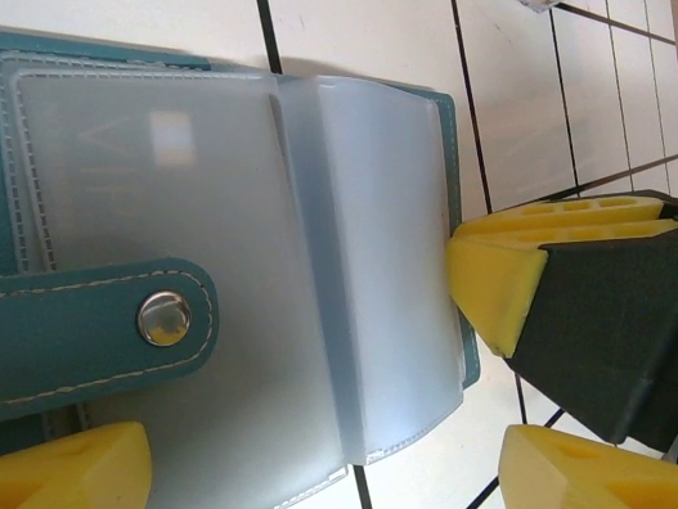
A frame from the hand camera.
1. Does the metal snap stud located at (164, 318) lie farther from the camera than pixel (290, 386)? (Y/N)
N
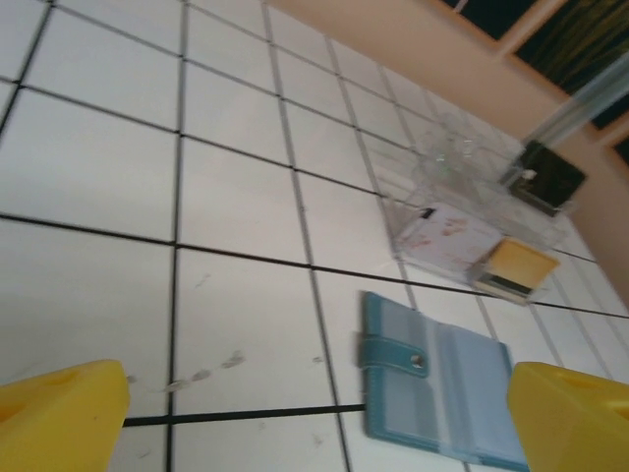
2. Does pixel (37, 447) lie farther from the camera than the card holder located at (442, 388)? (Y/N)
N
